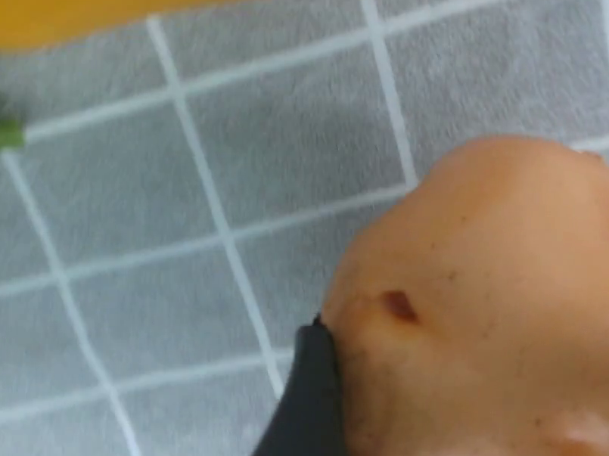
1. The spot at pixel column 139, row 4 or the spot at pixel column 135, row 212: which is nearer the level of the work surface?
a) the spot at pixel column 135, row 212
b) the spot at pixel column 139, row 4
a
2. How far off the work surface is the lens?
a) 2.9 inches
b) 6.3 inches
b
